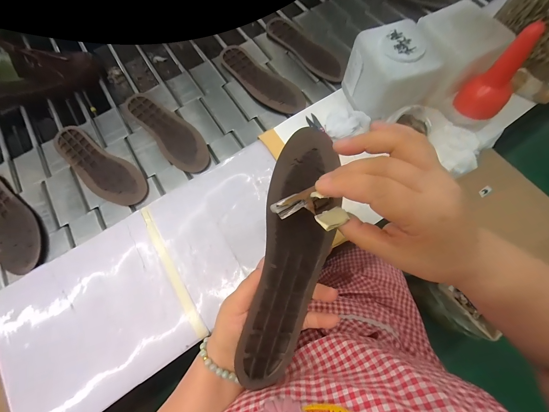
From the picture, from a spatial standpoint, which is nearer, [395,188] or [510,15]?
[395,188]

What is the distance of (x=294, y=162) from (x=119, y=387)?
40.1 cm

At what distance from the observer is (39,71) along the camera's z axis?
549 millimetres

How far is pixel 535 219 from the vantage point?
1.874 ft

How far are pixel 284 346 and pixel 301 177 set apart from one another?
0.182 m

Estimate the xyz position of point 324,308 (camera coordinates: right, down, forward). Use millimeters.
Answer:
(84, 170, 395)

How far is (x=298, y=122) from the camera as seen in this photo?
466 mm

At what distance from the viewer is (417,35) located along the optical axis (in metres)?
0.376

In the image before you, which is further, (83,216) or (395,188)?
(83,216)

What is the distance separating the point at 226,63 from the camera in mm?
594

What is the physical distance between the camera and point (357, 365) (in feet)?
0.807

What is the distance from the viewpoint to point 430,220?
14.9cm

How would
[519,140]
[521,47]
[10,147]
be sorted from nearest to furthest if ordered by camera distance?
[521,47] < [10,147] < [519,140]

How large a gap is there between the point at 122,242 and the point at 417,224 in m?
0.445

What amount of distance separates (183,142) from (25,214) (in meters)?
0.341

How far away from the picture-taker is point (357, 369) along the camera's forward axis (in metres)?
0.241

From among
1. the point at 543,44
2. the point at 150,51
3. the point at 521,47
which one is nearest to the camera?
the point at 521,47

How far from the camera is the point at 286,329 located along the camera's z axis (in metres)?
0.255

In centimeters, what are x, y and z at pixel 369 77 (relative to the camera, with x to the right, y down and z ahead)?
(15.8, -21.3, 39.6)

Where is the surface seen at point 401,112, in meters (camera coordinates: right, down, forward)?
(0.215, -0.158, 0.403)

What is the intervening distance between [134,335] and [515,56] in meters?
0.690

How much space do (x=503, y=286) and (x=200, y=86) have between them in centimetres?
64.3

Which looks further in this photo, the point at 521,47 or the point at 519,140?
the point at 519,140
